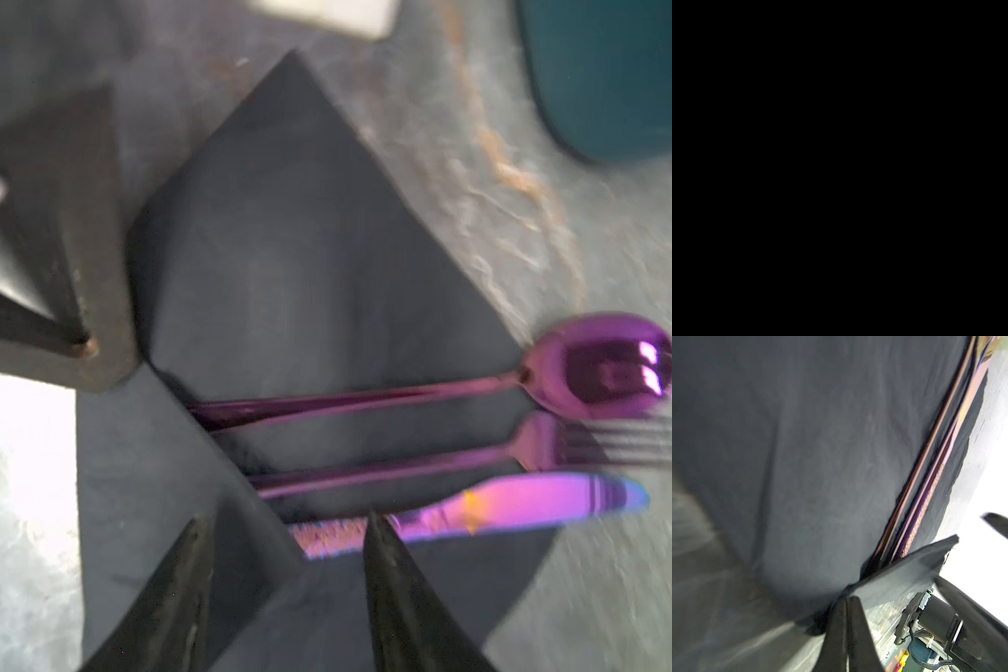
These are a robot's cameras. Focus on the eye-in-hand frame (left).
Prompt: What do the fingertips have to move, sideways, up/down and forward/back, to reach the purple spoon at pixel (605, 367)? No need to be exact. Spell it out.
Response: one hundred fifteen millimetres to the right, fourteen millimetres up and fifty-one millimetres forward

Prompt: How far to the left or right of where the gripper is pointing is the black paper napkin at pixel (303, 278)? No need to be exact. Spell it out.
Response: seven millimetres to the right

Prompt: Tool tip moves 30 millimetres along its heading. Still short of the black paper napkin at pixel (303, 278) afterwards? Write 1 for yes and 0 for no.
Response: 1

